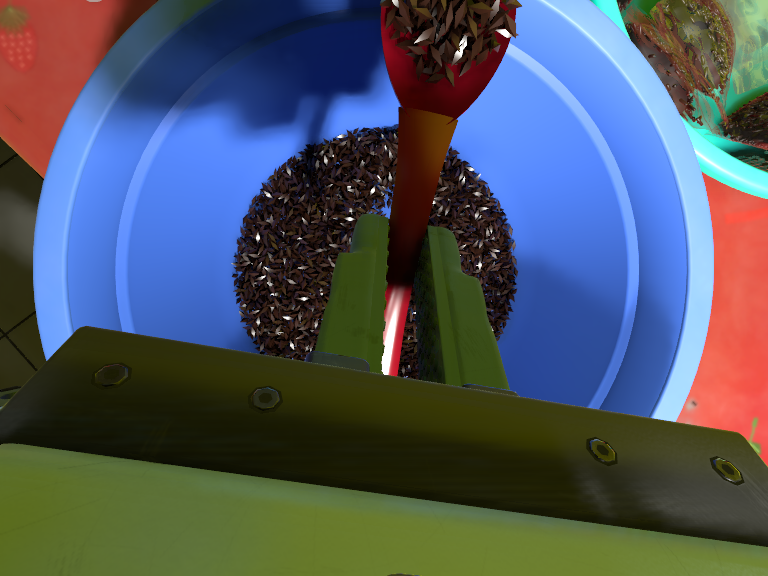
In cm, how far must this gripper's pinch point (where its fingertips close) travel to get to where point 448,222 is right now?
16.1

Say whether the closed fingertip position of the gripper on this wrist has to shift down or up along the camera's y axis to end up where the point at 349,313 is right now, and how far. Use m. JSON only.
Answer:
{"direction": "down", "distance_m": 0.021}

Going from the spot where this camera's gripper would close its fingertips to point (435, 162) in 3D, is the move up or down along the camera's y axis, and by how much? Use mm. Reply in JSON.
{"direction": "up", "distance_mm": 27}

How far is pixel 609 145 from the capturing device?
22.0 cm

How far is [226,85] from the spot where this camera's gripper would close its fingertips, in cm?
13.7

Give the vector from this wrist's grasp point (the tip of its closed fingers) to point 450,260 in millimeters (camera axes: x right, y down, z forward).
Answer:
(14, 7, -23)

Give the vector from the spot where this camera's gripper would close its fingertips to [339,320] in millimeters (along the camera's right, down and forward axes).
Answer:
(-16, 23, -57)

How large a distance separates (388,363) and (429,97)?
9.7cm

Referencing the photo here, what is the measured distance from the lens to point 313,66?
0.231 meters

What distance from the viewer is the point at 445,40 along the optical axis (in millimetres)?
146

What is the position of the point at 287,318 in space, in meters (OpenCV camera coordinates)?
(-0.068, 0.021, 0.295)

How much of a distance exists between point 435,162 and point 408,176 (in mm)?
10

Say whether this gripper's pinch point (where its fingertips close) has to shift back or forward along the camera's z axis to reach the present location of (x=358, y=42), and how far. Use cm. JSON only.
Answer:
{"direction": "forward", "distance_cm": 7.1}

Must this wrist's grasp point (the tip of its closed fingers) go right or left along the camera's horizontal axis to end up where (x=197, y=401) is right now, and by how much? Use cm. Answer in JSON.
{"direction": "left", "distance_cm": 3.1}

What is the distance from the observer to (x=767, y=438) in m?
0.350

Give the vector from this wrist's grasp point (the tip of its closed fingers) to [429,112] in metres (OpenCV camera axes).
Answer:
(0.009, -0.043, -0.011)

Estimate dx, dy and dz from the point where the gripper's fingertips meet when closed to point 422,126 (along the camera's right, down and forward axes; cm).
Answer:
(0.6, -3.8, -1.1)

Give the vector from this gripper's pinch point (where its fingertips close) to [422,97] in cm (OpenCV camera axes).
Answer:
(0.7, -5.2, -0.2)

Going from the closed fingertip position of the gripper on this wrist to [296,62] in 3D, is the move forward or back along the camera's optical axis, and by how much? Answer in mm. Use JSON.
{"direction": "forward", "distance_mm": 72}
